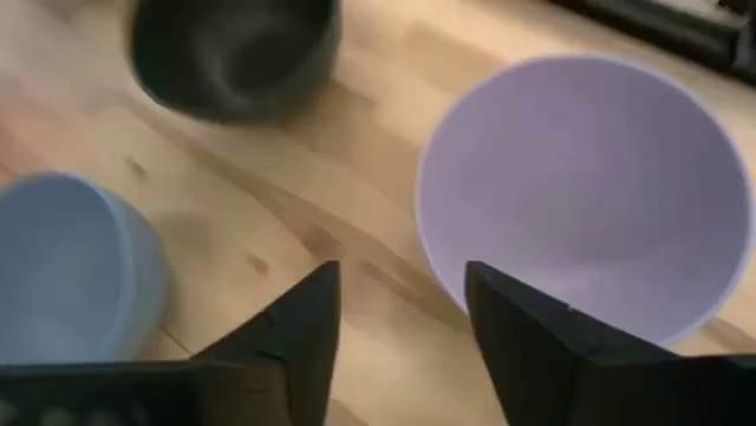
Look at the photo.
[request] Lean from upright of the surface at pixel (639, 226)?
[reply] around 36°
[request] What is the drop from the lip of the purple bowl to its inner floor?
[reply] around 6.4 cm
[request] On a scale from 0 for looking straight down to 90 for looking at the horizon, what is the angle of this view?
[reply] around 14°
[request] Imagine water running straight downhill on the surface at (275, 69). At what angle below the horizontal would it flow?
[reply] around 7°
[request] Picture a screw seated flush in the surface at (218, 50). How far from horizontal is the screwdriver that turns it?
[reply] around 59°
